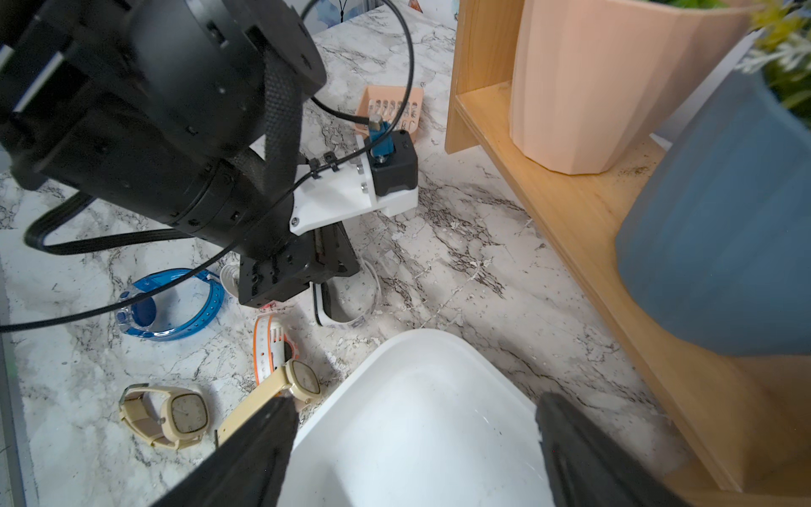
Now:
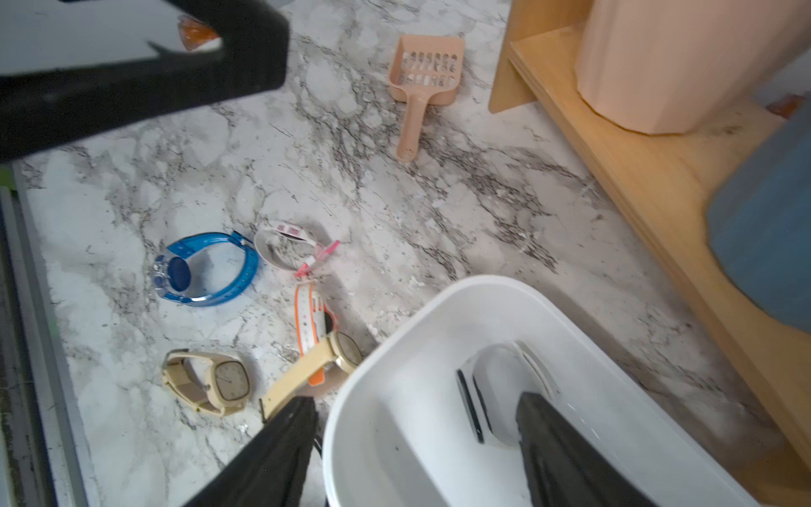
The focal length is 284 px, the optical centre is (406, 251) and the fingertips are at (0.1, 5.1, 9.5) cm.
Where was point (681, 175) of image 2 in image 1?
[597, 210]
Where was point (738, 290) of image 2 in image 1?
[642, 310]
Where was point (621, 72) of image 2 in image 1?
[536, 124]
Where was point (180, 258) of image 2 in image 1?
[146, 294]
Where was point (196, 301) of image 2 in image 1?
[159, 336]
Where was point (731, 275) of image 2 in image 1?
[634, 297]
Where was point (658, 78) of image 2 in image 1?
[563, 129]
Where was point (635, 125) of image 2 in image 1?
[557, 167]
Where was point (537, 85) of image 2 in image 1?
[478, 132]
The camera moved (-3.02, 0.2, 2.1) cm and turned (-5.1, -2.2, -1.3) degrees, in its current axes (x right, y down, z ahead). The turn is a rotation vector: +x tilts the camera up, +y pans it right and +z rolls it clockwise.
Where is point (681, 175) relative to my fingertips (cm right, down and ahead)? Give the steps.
Match in image 1: (597, 210)
Lens distortion: small
Without the rotation = (597, 210) rotated by (5.1, 2.2, 1.3) degrees = (618, 187)
Disparity in x = 618 - 681 = -63 px
Pixels from centre = 618 - 406 = 212 px
Depth = (focal length * move right - pixels from centre * move ahead) / disparity = (284 * (-3.02) - 212 * 2.1) / (-63) = (-857.68 - 445.2) / (-63) = -1302.88 / (-63) = 20.7 cm
Right of the camera ≈ 20.0 cm
Down from the camera ≈ -5.1 cm
Offset = (right, down, depth) - fingertips = (20.0, -5.1, 20.7) - (0.1, 5.1, 9.5) = (19.9, -10.2, 11.2) cm
Between the fingers? no
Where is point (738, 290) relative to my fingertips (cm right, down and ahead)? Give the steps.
Match in image 1: (642, 310)
Lens distortion: small
Without the rotation = (642, 310) rotated by (5.1, 2.2, 1.3) degrees = (656, 291)
Disparity in x = 656 - 738 = -82 px
Pixels from centre = 656 - 406 = 250 px
Depth = (focal length * move right - pixels from centre * move ahead) / disparity = (284 * (-3.02) - 250 * 2.1) / (-82) = (-857.68 - 525) / (-82) = -1382.68 / (-82) = 16.9 cm
Right of the camera = (x - centre x) * depth / focal length = (738 - 406) * 16.9 / 284 = 19.8 cm
Down from the camera = (y - centre y) * depth / focal length = (290 - 251) * 16.9 / 284 = 2.3 cm
Offset = (right, down, depth) - fingertips = (19.8, 2.3, 16.9) - (0.1, 5.1, 9.5) = (19.7, -2.8, 7.4) cm
Between the fingers? no
